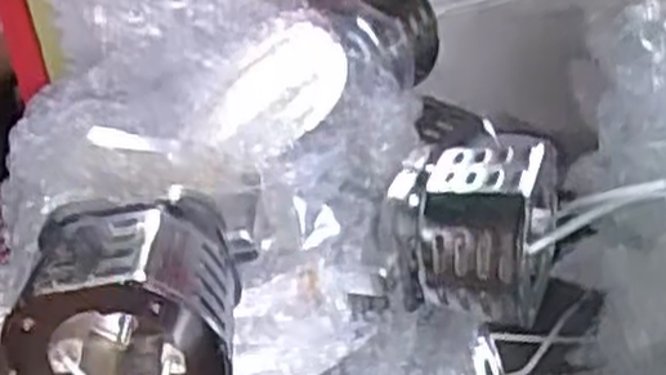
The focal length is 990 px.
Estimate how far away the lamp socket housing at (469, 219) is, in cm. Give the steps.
Endpoints: (498, 134), (498, 326)
True size ~ 6.4 cm
Apparent size = 326 - 134 = 192 px
Distance = focal length * true size / apparent size = 990 * 6.4 / 192 = 33.0 cm
